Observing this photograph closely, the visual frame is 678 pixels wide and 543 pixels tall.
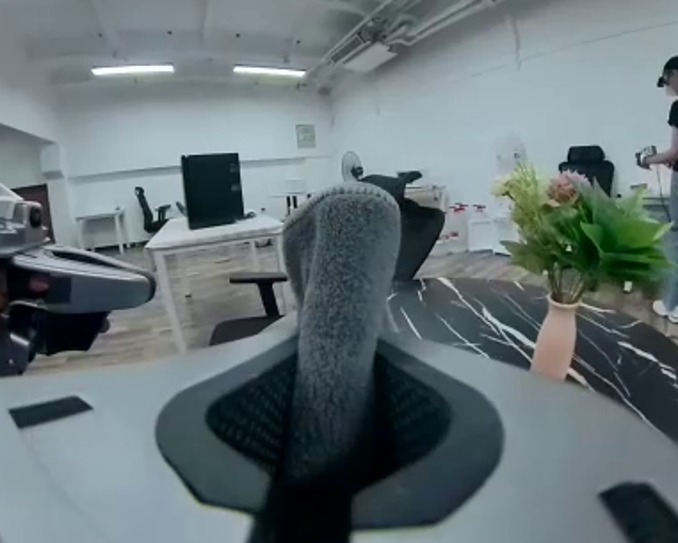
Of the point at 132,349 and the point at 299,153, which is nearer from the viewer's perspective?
the point at 132,349

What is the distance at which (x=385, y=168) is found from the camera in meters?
4.203

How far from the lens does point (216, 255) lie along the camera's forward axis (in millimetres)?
3869

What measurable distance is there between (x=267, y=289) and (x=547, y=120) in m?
2.879

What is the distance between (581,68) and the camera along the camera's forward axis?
1454 millimetres

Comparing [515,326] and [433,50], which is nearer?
[515,326]

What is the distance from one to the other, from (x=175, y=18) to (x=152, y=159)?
8.392ft

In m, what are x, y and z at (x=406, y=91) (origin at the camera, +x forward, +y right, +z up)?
(3.343, 1.039, 2.643)

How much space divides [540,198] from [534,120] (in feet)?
9.196

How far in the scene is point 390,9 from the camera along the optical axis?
2.333 meters

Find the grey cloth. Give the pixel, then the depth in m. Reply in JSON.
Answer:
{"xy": [340, 251], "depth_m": 0.088}

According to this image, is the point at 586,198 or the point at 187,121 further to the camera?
the point at 187,121

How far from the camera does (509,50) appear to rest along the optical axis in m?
1.931

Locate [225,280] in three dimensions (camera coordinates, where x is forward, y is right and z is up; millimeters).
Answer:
(3005, -1294, -138)

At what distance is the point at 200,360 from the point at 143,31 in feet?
16.233

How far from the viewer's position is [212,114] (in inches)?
166.76

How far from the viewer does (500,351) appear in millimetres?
438

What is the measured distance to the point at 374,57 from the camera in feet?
10.637
